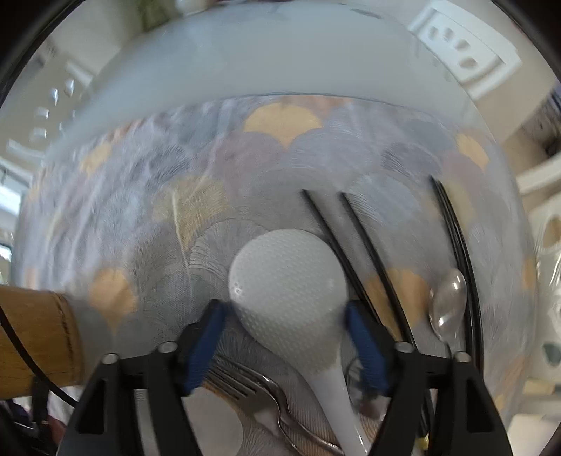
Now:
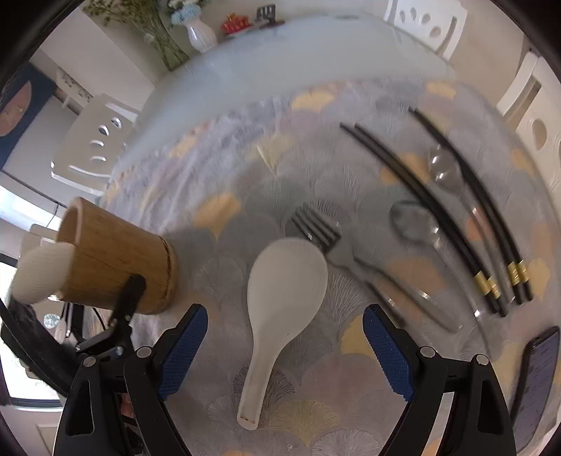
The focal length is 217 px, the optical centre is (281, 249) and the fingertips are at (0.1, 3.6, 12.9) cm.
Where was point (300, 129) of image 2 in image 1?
[245, 178]
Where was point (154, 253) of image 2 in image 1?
[48, 342]
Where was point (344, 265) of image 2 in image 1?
[264, 421]
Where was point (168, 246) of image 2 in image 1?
[67, 320]
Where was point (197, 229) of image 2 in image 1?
[94, 310]
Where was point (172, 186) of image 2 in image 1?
[74, 223]
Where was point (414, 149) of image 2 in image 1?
[418, 263]
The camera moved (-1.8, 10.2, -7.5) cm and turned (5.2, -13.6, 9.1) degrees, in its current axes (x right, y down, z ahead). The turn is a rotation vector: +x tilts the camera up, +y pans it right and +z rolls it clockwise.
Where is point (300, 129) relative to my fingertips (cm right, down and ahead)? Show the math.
Same point in image 1: (245, 178)
Lens distortion: too large to triangulate
Estimated depth ≈ 21.5 cm
Right of the camera ≈ 2.1 cm
Down from the camera ≈ -13.3 cm
From the fingertips = (right, down, depth) - fingertips = (2.1, -13.3, 21.5) - (0.1, 3.6, 12.9) = (2.0, -16.9, 8.6) cm
Between the fingers? no
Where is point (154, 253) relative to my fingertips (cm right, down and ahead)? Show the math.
Same point in image 1: (48, 342)
Lens distortion: too large to triangulate
Estimated depth ≈ 18.5 cm
Right of the camera ≈ -12.4 cm
Down from the camera ≈ 0.4 cm
From the fingertips = (right, down, depth) - fingertips = (-12.4, 0.4, 18.5) - (0.1, 3.6, 12.9) = (-12.5, -3.2, 5.6) cm
Between the fingers? no
